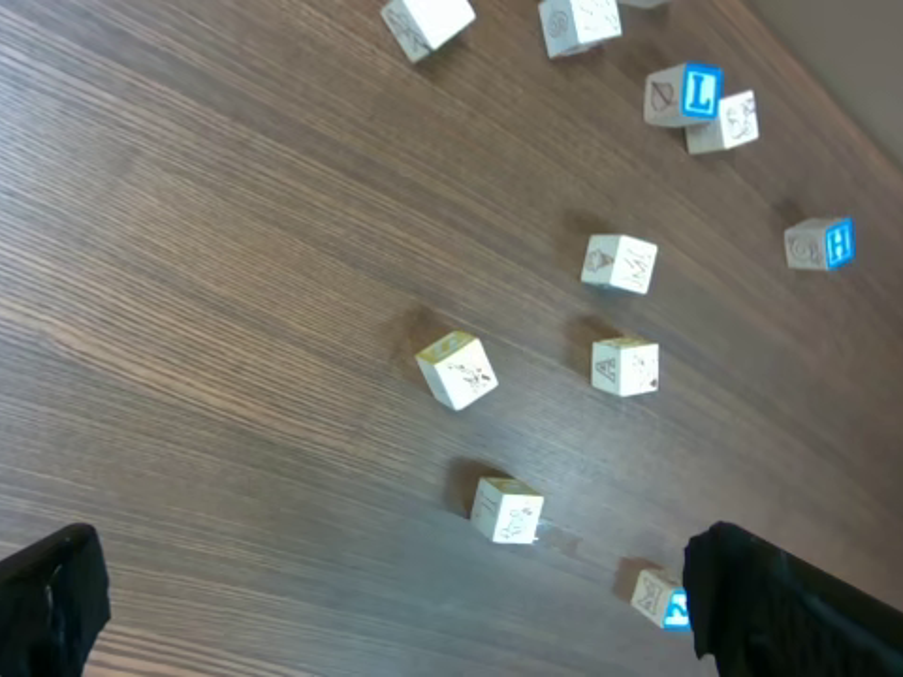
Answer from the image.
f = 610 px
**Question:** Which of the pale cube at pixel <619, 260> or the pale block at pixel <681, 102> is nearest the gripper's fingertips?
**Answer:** The pale cube.

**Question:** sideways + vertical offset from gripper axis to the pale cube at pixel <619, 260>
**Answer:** Right 12.7 cm / down 4.4 cm.

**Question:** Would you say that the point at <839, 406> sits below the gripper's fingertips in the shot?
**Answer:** No.

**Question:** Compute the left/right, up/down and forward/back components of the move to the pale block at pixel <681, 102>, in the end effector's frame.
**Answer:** Right 16.4 cm / up 4.0 cm / forward 31.7 cm.

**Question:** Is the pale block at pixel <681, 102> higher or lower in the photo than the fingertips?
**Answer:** Higher.

